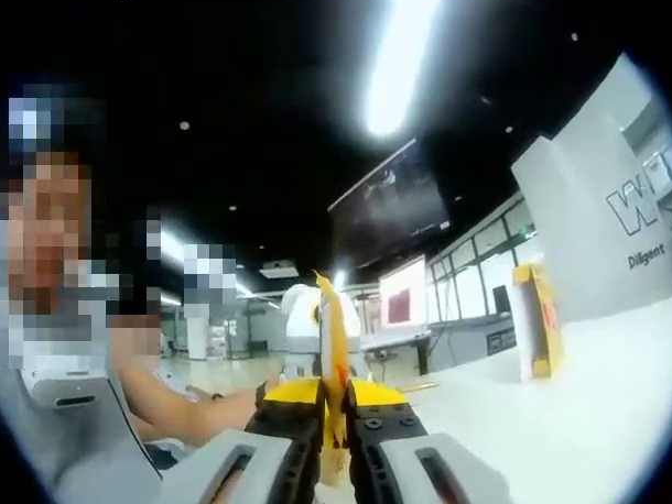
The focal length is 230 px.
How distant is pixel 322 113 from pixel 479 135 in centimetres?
175.7

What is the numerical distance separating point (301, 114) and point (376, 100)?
674 mm

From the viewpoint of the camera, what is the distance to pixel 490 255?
373.6 cm

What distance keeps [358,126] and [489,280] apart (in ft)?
12.039

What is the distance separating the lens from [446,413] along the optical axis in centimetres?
29.2

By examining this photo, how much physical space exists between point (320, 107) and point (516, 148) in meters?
2.419

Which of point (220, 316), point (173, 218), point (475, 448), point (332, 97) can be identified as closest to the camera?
point (475, 448)

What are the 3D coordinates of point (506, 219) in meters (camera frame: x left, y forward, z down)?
(-2.953, 3.251, -0.633)

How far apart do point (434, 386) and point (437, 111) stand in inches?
91.58

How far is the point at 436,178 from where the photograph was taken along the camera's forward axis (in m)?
0.673

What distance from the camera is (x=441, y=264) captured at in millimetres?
5235

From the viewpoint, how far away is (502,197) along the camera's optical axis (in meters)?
3.103

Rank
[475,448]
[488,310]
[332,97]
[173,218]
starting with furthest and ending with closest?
[488,310] > [173,218] > [332,97] > [475,448]

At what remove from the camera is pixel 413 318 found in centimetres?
71.5

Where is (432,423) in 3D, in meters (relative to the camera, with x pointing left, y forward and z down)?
(-0.153, 0.269, 0.265)

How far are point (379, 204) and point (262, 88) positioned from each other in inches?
59.09

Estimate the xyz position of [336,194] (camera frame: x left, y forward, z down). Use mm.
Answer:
(-7, 3035, -769)

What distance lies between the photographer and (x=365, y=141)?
2202 millimetres

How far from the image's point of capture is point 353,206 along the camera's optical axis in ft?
3.340

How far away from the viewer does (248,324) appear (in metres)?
4.866

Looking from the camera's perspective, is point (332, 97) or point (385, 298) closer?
point (385, 298)

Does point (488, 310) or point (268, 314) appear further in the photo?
point (268, 314)

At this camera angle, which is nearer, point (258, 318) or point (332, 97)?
point (332, 97)
